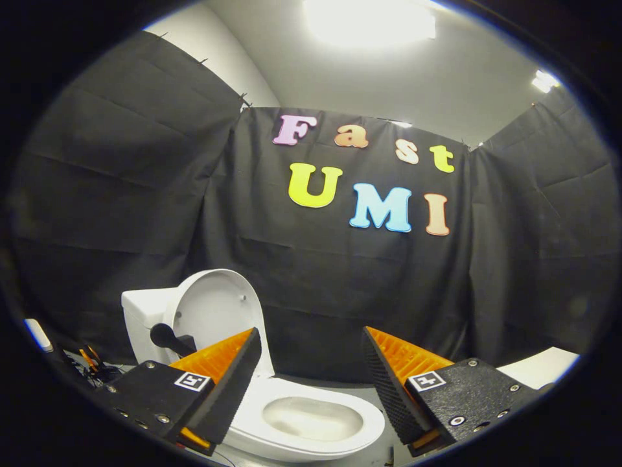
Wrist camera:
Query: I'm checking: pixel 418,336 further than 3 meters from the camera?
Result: no
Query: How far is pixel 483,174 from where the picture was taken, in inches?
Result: about 40.8 inches
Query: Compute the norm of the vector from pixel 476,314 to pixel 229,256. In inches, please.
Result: about 56.2 inches
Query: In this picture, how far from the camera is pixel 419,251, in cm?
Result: about 112.2 centimeters
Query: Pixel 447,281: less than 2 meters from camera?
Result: yes
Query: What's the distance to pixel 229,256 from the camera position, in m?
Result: about 1.166 meters
